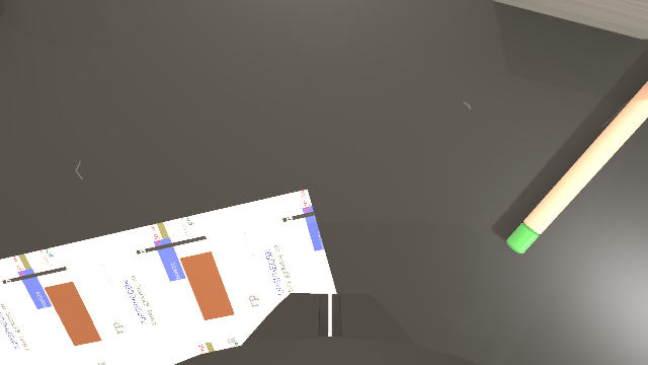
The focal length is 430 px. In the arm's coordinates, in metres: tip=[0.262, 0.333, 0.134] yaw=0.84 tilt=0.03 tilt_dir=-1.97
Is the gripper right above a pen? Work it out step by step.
Pen: at (581, 171)
Spot straight below the gripper: (336, 200)
Error right in the picture ≈ 0.097 m
Error up in the picture ≈ 0.017 m
Picture right, in the arm's axes = (cos(yaw), sin(yaw)) = (cos(0.84), sin(0.84)) = (0.667, 0.745)
Picture up, in the arm's axes = (-sin(yaw), cos(yaw)) = (-0.745, 0.667)
Move = error right · picture right + error up · picture up = 0.097 · (0.667, 0.745) + 0.017 · (-0.745, 0.667) = (0.052, 0.084) m
Goal = tip + move = (0.262, 0.333) + (0.052, 0.084) = (0.314, 0.417) m
Length of the move = √(0.052² + 0.084²) = 0.099 m
Lined up (within 0.02 m)? 0.099 ≥ 0.02, so no
